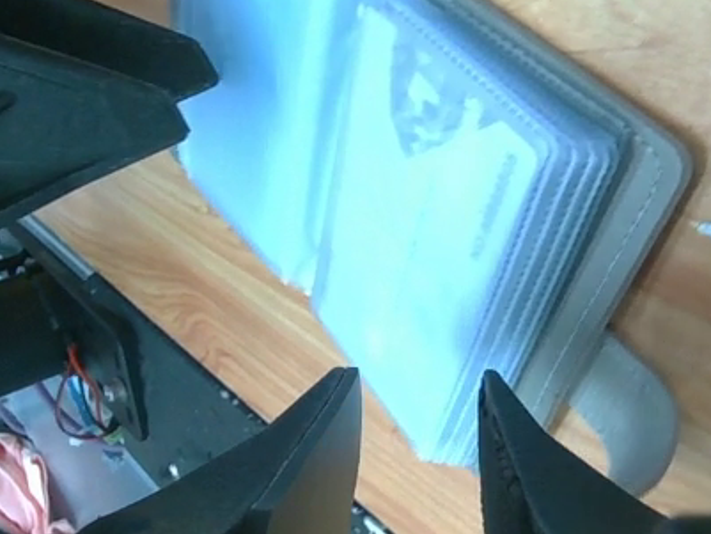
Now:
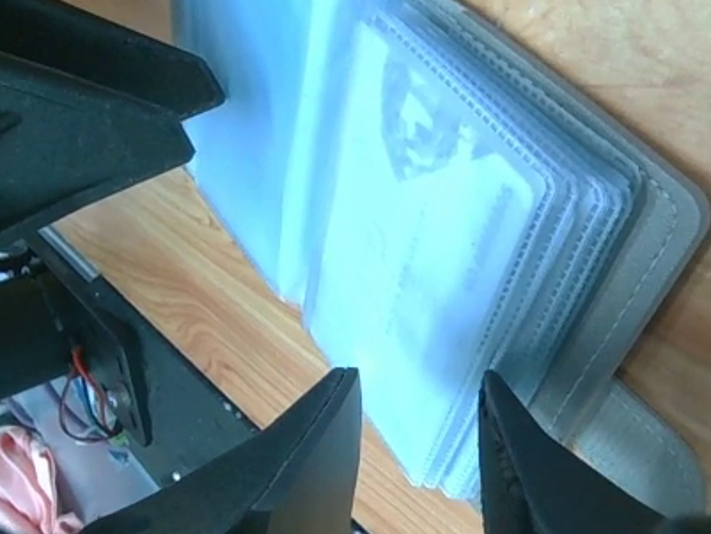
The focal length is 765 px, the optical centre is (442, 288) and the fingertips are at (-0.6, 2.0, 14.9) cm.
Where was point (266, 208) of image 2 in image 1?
[272, 191]
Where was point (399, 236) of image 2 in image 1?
[407, 211]
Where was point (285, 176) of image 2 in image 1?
[290, 159]
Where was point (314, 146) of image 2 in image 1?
[319, 128]
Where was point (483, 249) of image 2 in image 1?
[489, 216]
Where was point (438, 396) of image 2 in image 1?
[445, 367]
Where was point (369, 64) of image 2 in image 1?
[376, 47]
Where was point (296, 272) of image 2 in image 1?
[300, 253]
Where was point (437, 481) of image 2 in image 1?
[436, 452]
